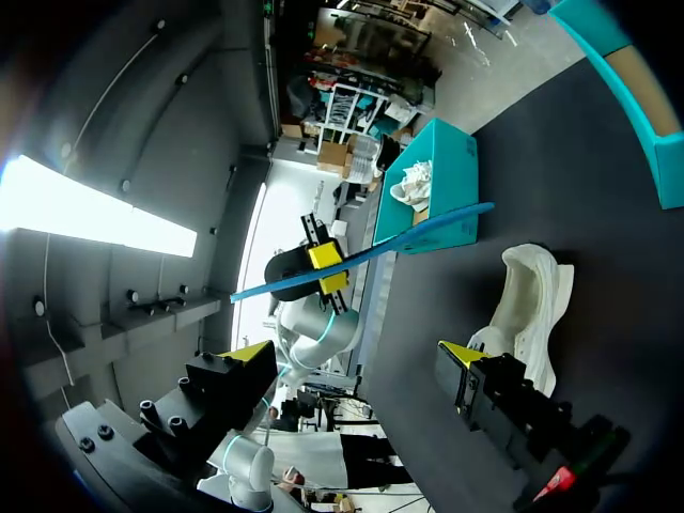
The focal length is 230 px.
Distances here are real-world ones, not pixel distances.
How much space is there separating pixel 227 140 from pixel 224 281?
2.987 metres

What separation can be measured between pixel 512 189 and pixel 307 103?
344.9 cm

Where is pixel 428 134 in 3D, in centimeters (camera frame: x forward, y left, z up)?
(51.7, -19.3, 35.1)

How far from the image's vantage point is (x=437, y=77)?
2.354 m

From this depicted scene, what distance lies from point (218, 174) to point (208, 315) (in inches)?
120.01

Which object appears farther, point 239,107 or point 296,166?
point 296,166

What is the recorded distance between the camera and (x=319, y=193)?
460.9 centimetres

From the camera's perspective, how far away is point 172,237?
1.578 m

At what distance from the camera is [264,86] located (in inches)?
111.93

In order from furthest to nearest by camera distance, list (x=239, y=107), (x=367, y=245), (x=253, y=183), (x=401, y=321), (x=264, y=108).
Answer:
(x=253, y=183) → (x=264, y=108) → (x=239, y=107) → (x=367, y=245) → (x=401, y=321)

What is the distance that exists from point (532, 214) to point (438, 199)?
199 millimetres

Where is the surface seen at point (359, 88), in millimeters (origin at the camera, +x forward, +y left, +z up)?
(2469, -37, 2472)

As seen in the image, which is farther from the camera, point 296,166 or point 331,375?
point 296,166

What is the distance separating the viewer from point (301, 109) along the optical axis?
2855 mm

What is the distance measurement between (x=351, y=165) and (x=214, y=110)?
8.798 ft

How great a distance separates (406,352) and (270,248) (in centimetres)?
439.1

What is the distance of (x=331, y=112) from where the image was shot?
3.150m

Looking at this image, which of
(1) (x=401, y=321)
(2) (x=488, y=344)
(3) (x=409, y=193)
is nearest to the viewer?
(2) (x=488, y=344)

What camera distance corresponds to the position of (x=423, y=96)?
2408 mm

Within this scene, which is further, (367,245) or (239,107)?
(239,107)

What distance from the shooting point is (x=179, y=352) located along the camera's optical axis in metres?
3.084

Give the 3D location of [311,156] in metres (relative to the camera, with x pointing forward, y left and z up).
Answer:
(4.702, 1.049, 2.461)

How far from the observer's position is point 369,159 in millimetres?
2702
